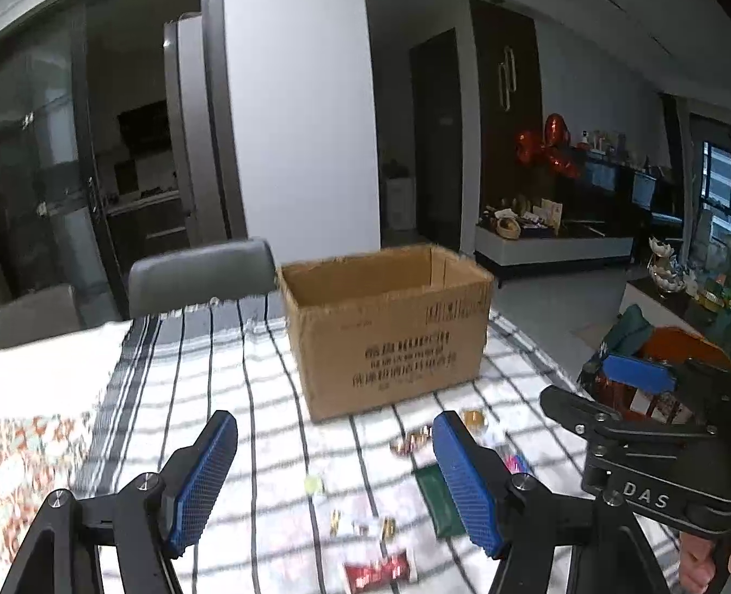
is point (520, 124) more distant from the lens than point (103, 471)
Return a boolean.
True
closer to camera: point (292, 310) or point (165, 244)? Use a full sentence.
The nearer to the camera, of point (292, 310) and point (165, 244), is point (292, 310).
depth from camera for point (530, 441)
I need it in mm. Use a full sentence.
Point (530, 441) has a depth from the camera of 342 mm.
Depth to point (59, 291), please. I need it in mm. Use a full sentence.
The distance between the lens and point (59, 291) is 581 mm.
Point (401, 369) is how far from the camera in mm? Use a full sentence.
The camera sees point (401, 369) at a depth of 382 mm.
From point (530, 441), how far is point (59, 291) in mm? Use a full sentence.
The distance from point (530, 441) to point (59, 291) is 1018 mm.
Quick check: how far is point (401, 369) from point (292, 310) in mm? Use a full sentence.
The distance from point (401, 369) to point (292, 310) is 146 mm.
